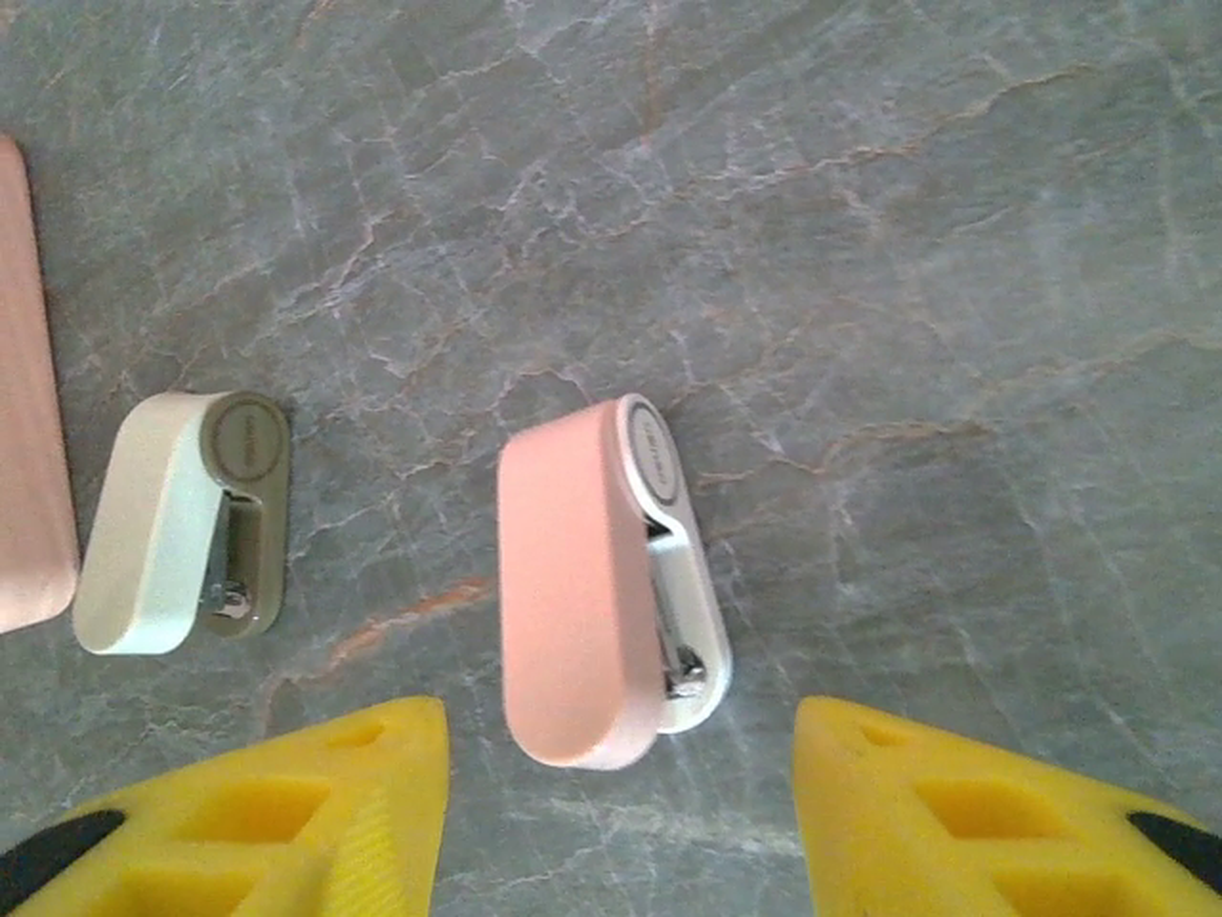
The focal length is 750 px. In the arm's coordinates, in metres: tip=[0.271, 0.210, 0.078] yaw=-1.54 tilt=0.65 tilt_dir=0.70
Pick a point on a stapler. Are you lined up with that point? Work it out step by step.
Stapler: pixel (596, 593)
Going straight down, the gripper lands at: (755, 639)
Offset right in the image ≈ -0.015 m
Offset up in the image ≈ 0.013 m
Image right, in the arm's axes = (cos(yaw), sin(yaw)) = (cos(-1.54), sin(-1.54)) = (0.031, -1.000)
Image up, in the arm's axes = (-sin(yaw), cos(yaw)) = (1.000, 0.031)
Move = offset right * image right + offset up * image up = -0.015 * (0.031, -1.000) + 0.013 * (1.000, 0.031) = (0.013, 0.015) m
New position = tip + move = (0.271, 0.210) + (0.013, 0.015) = (0.284, 0.225) m
Length of the move = sqrt(0.013^2 + 0.015^2) = 0.01985 m
Lined up (within 0.02 m)? 0.01985 < 0.02, so yes
